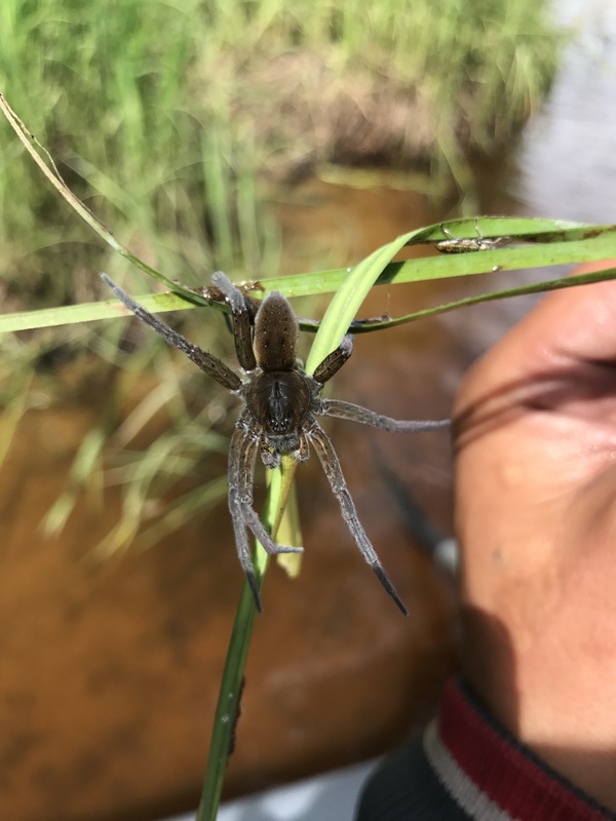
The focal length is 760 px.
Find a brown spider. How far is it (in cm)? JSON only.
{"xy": [277, 413], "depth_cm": 10.1}
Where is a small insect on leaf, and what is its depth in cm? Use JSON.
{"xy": [470, 242], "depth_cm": 8.6}
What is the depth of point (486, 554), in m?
0.12
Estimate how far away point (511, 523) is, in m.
0.12
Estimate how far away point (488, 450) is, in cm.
13.2
